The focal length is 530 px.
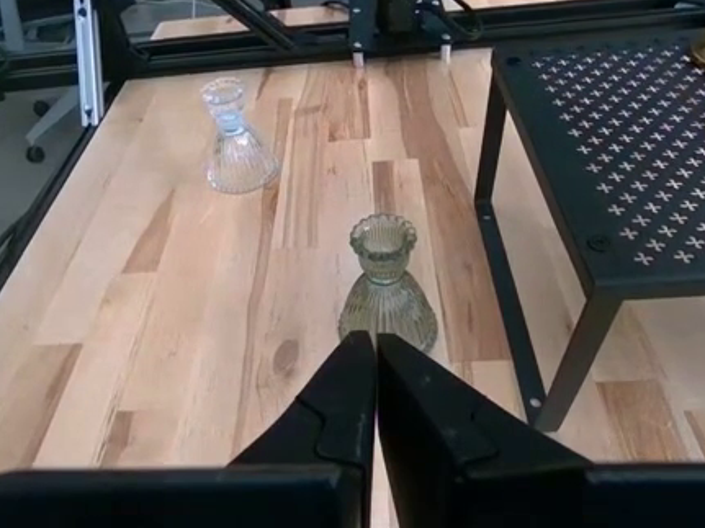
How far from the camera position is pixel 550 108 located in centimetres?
30.7

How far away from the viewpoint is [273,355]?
1.212ft

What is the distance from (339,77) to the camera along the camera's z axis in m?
0.633

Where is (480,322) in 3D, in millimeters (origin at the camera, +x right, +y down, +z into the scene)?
(89, 41, 376)

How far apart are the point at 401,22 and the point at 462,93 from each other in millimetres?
135

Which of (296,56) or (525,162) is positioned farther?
(296,56)

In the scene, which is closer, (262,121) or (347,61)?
(262,121)

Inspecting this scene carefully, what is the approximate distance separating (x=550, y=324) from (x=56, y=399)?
0.345m

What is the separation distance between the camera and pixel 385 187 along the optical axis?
48.7 cm

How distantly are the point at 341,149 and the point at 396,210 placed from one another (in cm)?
10.8

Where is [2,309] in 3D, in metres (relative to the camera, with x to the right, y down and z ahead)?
(-0.286, 0.037, 0.417)

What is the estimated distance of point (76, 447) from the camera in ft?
1.082

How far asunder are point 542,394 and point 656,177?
0.146 meters

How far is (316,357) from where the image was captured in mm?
366

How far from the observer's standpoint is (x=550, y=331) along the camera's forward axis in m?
0.367

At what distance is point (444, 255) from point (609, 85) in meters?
0.164

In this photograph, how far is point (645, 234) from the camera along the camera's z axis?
23.4 cm

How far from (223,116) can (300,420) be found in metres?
0.441

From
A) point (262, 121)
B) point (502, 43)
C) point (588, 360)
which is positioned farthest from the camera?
point (502, 43)

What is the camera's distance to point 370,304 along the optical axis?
34.2cm

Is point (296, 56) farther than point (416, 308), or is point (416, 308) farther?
point (296, 56)

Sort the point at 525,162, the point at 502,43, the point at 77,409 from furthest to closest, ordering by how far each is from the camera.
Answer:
1. the point at 502,43
2. the point at 525,162
3. the point at 77,409

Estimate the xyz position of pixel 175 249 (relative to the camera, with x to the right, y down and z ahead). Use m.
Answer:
(-0.153, -0.013, 0.452)
